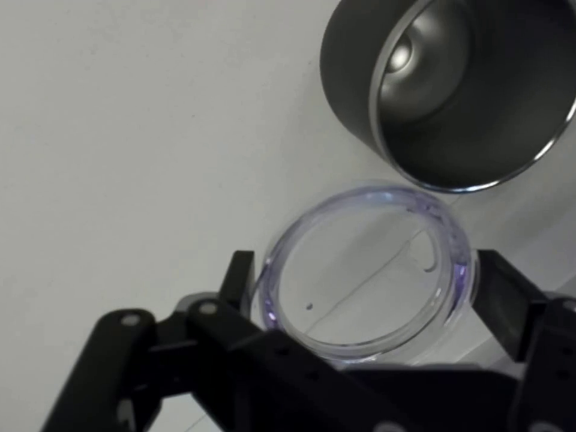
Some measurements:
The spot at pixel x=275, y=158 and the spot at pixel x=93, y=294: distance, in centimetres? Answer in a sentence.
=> Between the spot at pixel x=275, y=158 and the spot at pixel x=93, y=294, the distance is 16.6 cm.
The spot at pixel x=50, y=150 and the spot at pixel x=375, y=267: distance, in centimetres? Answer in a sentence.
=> Between the spot at pixel x=50, y=150 and the spot at pixel x=375, y=267, the distance is 23.4 cm.
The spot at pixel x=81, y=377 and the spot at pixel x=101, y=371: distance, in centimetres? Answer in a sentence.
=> Between the spot at pixel x=81, y=377 and the spot at pixel x=101, y=371, the distance is 0.4 cm.
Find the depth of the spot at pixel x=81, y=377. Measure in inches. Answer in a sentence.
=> Measured from the camera, the spot at pixel x=81, y=377 is 3.5 in away.
